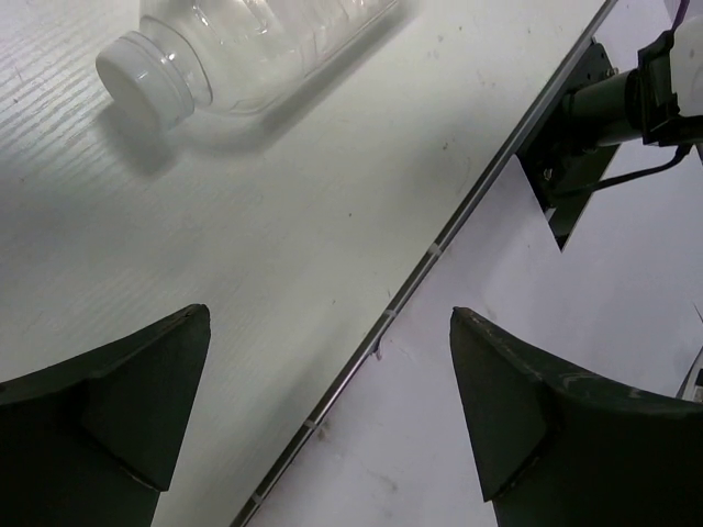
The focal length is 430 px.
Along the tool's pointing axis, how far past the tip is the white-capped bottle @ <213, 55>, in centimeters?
11.5 cm.

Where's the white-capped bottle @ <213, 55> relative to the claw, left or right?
Left.

